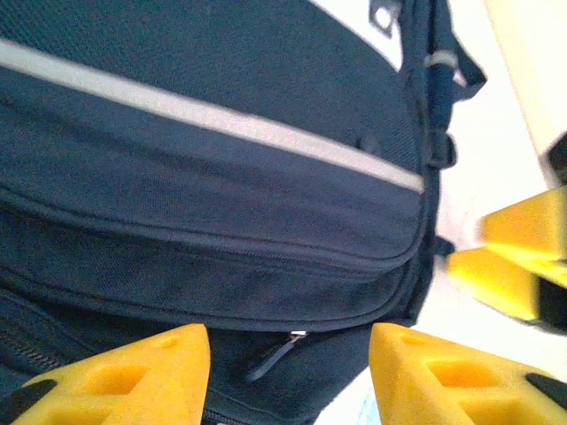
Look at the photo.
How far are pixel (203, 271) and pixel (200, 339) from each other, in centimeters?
6.3 centimeters.

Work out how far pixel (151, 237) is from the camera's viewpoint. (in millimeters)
132 millimeters.

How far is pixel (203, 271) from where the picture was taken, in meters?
0.147 meters.

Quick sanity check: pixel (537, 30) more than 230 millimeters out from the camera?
Yes.

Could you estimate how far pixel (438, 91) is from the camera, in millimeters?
291 millimeters.

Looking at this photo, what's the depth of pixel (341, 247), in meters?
0.174 meters.

